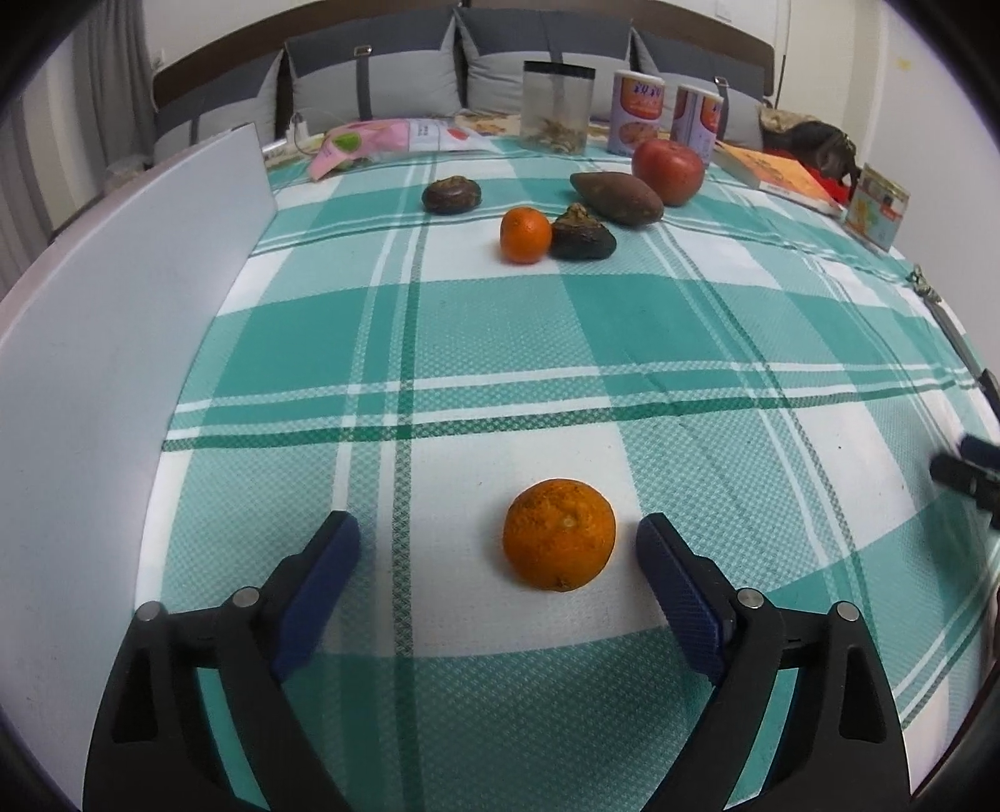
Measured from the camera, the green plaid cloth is 17.6cm away.
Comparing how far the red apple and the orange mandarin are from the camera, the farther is the red apple.
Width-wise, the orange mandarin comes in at 3.1cm.
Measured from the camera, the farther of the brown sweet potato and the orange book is the orange book.
